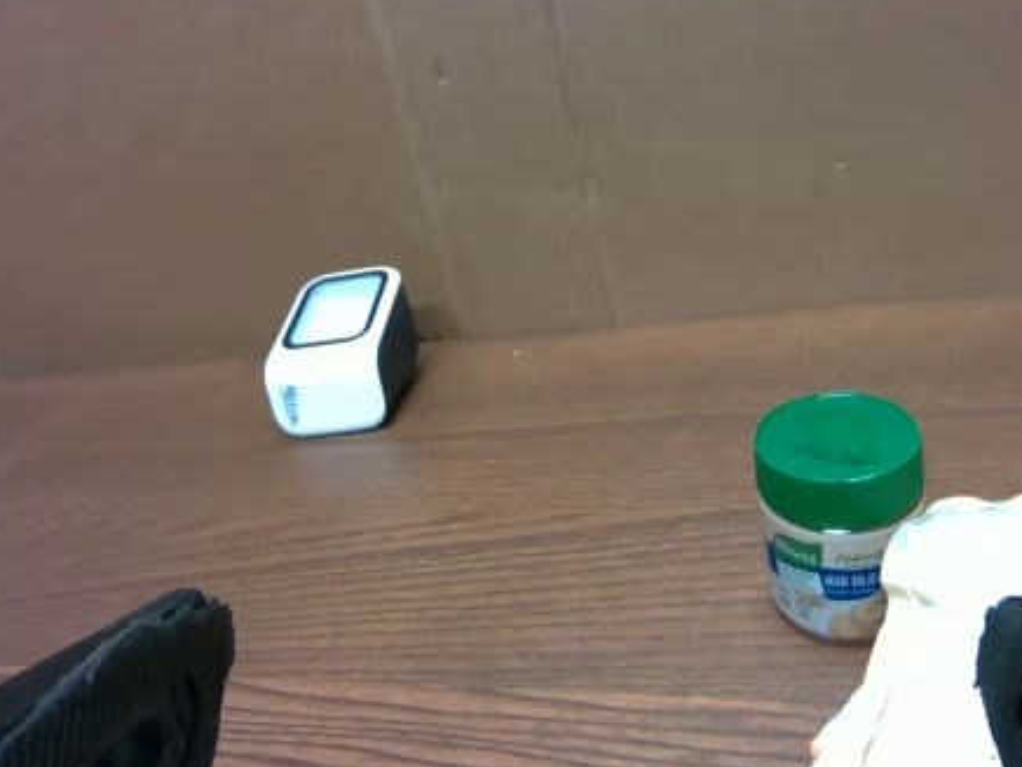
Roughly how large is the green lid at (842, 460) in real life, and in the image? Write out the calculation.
True span ≈ 6.2 cm
Endpoints: (755, 460), (922, 460)
Span in pixels = 922 − 755 = 167 px
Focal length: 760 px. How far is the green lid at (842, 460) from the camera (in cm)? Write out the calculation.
Distance = focal length × true span ÷ span in pixels = 760 × 6.2 ÷ 167 = 28.2 cm
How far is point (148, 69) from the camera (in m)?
0.657
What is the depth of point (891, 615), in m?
0.265
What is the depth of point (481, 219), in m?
0.650
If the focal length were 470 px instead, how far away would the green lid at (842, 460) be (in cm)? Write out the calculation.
Distance = focal length × true span ÷ span in pixels = 470 × 6.2 ÷ 167 = 17.4 cm
